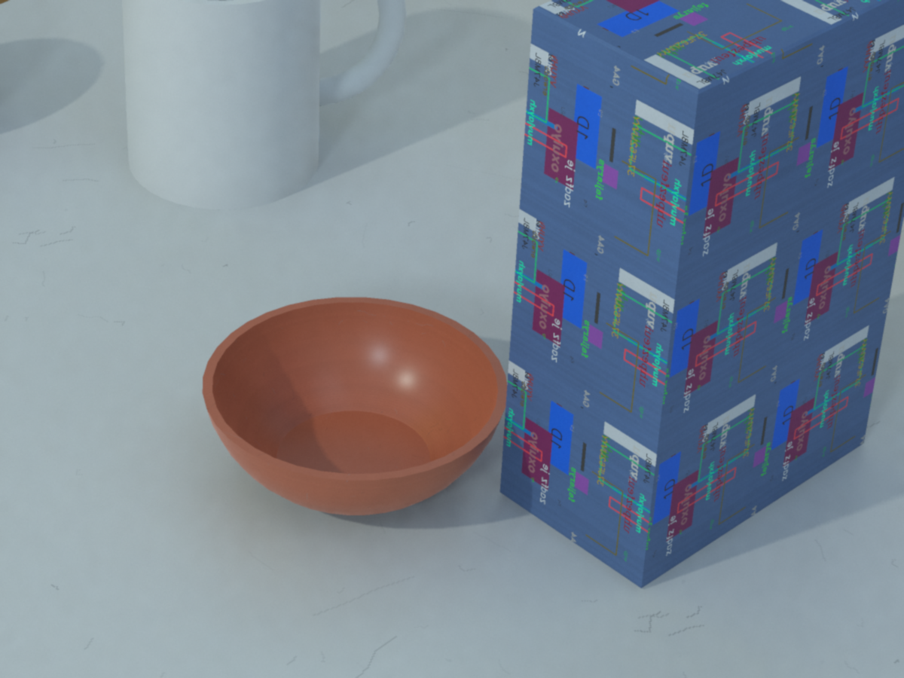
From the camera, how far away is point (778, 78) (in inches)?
25.61

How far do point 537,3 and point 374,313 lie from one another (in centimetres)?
27.2

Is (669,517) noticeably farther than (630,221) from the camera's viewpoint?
Yes

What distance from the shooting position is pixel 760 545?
0.743 metres

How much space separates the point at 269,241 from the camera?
864mm

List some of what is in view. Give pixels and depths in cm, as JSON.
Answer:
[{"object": "bowl", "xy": [354, 402], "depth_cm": 78.2}]

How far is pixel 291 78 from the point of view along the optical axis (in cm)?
86.1

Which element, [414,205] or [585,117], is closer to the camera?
[585,117]

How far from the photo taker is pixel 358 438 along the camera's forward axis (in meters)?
0.770

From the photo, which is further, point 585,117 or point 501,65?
point 501,65

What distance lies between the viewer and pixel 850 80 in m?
0.677

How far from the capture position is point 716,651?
2.311 ft

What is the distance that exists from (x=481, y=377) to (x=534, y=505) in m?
0.044

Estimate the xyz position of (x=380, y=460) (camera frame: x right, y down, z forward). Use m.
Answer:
(-0.022, 0.037, 0.762)

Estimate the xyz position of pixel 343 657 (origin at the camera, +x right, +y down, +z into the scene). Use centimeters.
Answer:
(-3.0, 8.9, 69.6)

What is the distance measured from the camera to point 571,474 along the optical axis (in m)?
0.727

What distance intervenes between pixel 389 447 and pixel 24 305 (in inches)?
5.66

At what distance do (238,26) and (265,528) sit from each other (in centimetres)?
18.9
